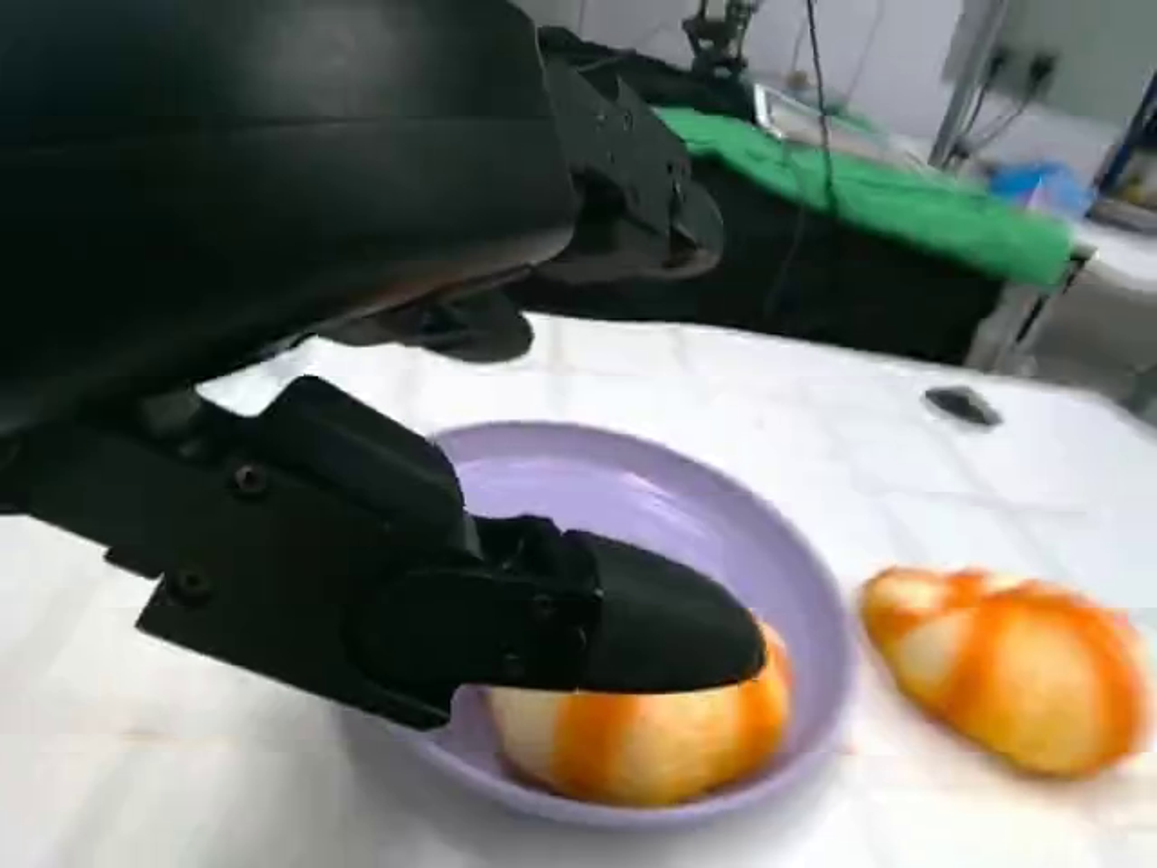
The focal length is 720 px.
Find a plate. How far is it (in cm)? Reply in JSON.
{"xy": [615, 498], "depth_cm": 34.3}
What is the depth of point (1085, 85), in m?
1.09
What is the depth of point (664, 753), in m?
0.20
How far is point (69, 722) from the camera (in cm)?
20.5
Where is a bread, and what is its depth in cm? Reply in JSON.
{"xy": [633, 733], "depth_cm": 19.4}
